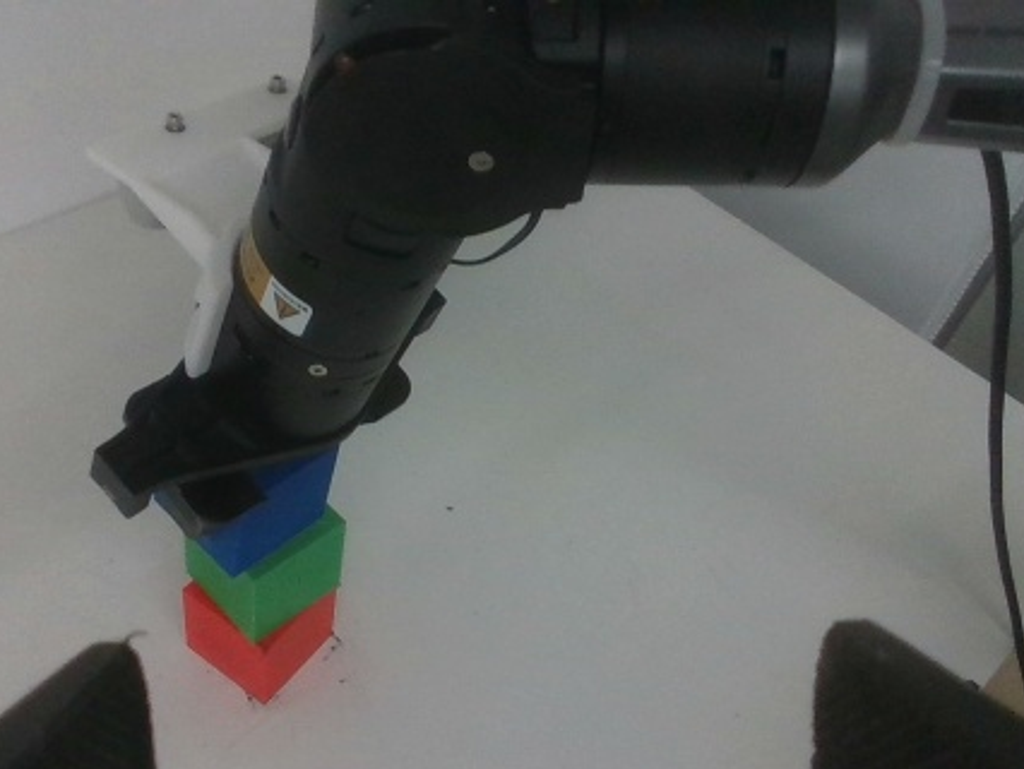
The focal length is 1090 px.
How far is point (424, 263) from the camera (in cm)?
28.3
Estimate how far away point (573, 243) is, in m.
0.779
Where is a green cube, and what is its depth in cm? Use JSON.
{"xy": [263, 597], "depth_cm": 44.7}
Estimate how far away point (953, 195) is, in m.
0.796
